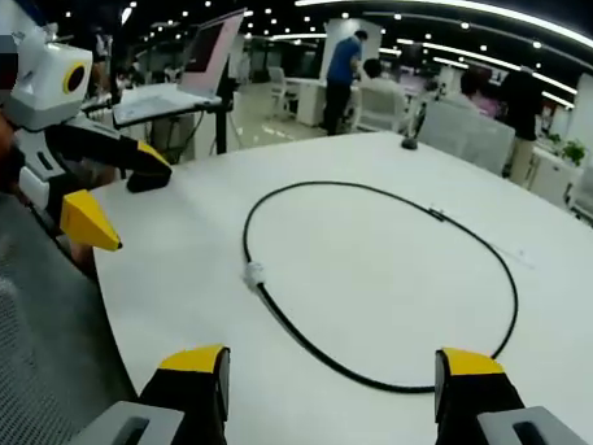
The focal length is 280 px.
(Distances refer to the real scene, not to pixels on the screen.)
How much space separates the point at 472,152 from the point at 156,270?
1.283 metres

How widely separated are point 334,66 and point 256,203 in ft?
11.458

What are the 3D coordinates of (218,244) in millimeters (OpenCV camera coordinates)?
(-111, 31, 382)

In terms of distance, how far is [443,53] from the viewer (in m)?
4.307

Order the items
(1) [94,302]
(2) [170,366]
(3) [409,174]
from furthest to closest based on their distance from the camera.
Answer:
(3) [409,174], (1) [94,302], (2) [170,366]

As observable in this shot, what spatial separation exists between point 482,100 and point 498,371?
3740 mm

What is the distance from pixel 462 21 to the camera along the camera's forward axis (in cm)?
337.0

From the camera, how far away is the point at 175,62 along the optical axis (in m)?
4.512

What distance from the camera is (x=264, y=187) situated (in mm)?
553

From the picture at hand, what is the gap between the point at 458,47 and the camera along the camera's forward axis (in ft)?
13.235

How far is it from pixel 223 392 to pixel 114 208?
47.8 centimetres

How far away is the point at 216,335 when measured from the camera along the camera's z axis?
0.255 metres

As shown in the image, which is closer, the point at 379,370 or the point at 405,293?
the point at 379,370

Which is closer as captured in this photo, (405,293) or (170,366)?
(170,366)

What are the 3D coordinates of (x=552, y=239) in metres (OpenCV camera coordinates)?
(0.657, 0.047, 0.481)

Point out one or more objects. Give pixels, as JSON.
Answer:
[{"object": "small white cable gland", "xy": [254, 275]}]

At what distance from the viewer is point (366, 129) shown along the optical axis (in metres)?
2.931

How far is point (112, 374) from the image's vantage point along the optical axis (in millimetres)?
201
